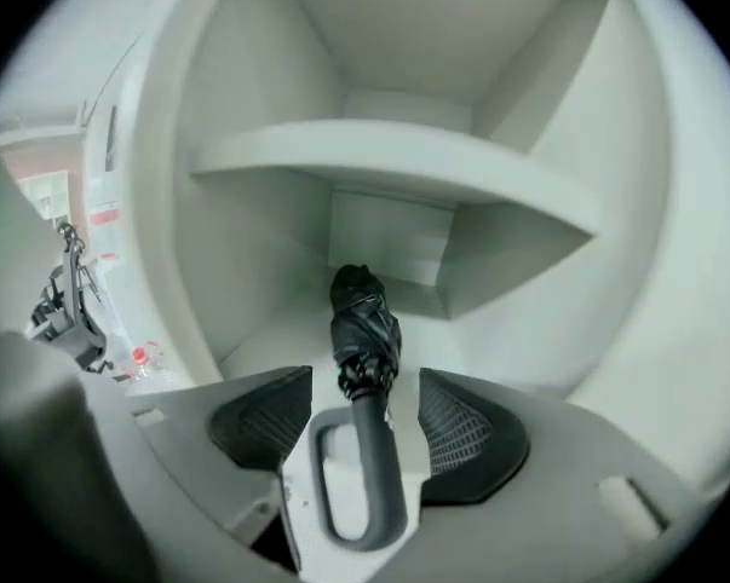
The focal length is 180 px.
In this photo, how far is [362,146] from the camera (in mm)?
65

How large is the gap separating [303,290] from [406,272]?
24.4 centimetres

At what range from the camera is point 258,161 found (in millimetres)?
71

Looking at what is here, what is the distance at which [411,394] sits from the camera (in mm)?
188

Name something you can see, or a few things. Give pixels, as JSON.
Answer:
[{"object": "black folded umbrella", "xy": [365, 322]}]

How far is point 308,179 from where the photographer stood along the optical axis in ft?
0.87

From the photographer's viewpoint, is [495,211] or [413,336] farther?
[413,336]

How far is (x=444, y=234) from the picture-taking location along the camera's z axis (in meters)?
0.38

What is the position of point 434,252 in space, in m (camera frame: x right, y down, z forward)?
(0.161, -0.091, 0.406)

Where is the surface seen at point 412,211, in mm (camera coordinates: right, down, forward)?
(103, -176, 373)

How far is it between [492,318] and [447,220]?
0.864 ft

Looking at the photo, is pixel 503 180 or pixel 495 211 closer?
pixel 503 180

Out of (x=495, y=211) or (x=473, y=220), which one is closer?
(x=495, y=211)

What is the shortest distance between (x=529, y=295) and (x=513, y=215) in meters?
0.10

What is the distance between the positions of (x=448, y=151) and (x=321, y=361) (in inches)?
8.62

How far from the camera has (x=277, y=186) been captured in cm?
20.3

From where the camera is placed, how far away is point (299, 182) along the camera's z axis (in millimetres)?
246

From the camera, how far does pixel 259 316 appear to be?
0.23 m
